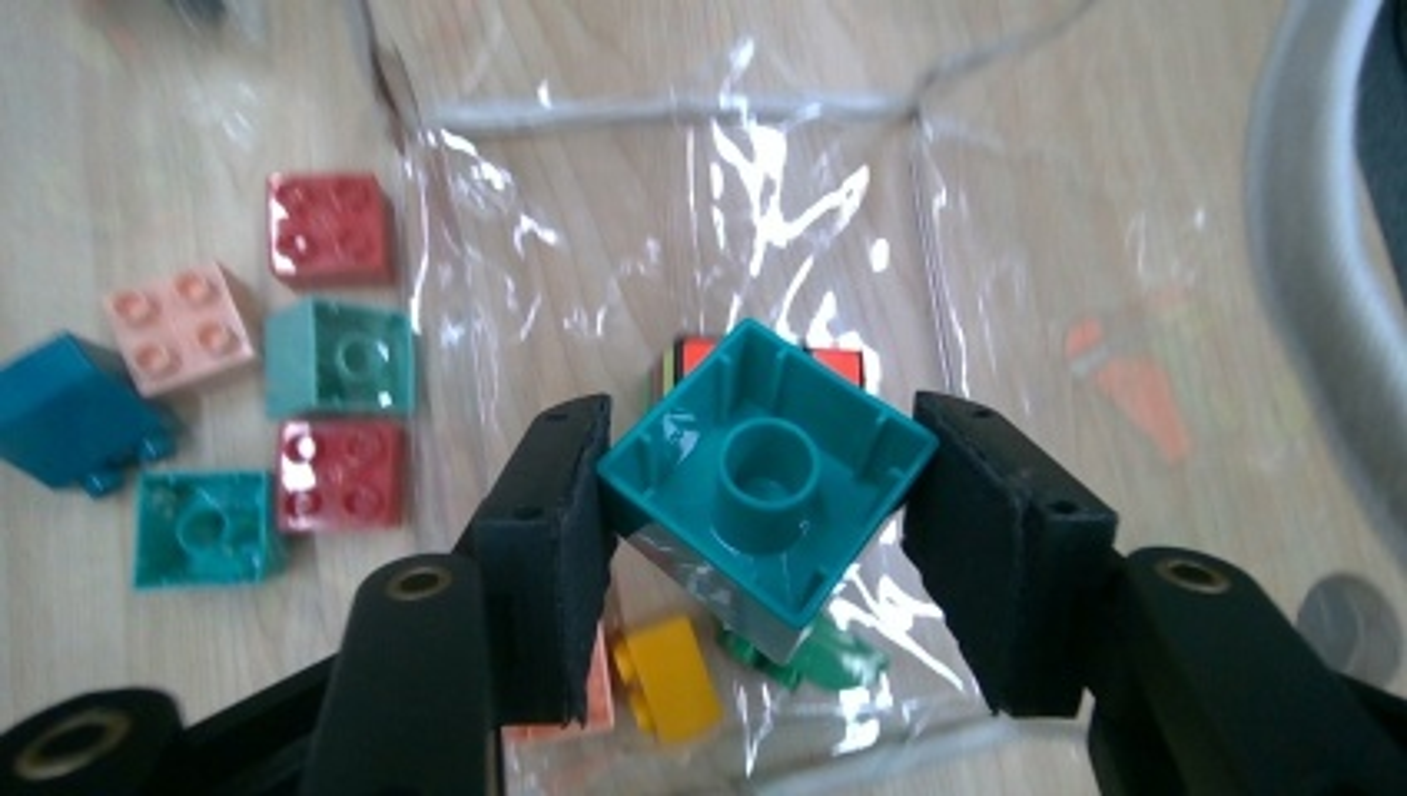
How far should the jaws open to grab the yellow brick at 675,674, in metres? I'd put it at 0.024 m.
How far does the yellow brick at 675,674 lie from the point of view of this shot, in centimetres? The camera is 20.6 cm from the yellow brick at 675,674.
